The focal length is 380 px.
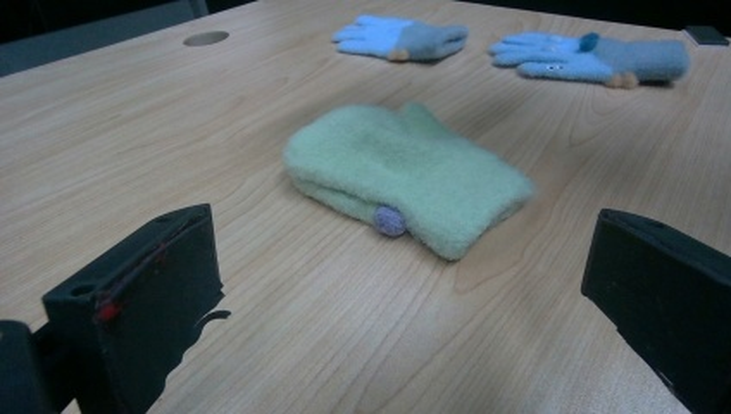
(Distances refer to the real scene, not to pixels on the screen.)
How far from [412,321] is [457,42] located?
10.73 inches

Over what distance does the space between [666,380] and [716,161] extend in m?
0.19

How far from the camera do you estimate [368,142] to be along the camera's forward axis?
0.19 m

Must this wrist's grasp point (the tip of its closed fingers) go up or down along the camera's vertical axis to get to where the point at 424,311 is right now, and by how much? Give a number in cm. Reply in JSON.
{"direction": "down", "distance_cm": 3.2}

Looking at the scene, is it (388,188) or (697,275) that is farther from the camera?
(388,188)

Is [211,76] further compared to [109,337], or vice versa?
[211,76]

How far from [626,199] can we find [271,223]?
17.3 centimetres

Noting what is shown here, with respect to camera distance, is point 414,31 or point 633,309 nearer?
point 633,309

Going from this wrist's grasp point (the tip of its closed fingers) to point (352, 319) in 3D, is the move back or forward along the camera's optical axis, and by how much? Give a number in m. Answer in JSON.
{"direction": "forward", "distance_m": 0.028}

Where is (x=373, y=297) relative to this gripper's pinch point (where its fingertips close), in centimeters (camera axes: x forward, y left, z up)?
(3.4, 0.7, -2.8)

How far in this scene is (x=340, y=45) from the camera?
353 mm

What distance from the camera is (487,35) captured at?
362 mm

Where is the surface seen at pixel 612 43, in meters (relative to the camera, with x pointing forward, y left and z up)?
(0.286, -0.190, 0.126)

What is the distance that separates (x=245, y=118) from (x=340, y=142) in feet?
0.37

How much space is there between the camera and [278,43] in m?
0.39

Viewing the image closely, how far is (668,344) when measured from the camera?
70 millimetres

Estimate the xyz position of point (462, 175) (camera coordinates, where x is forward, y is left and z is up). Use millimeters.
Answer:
(172, -45, 15)

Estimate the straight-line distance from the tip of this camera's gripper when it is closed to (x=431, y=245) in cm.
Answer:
4.9

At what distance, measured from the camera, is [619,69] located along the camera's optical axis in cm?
26.2

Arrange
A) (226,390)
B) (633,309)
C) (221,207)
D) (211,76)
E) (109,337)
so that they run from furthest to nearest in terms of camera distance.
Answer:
1. (211,76)
2. (221,207)
3. (226,390)
4. (633,309)
5. (109,337)

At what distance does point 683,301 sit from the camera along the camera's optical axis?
0.07m

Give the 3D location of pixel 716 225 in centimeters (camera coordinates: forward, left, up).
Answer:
(16.4, -15.5, -0.8)

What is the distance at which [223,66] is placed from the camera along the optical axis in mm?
347

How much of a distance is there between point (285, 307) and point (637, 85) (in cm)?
28.5

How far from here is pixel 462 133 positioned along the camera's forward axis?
234 millimetres

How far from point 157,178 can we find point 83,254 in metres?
0.06

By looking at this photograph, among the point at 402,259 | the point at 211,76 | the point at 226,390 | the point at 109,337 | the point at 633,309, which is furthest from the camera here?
the point at 211,76
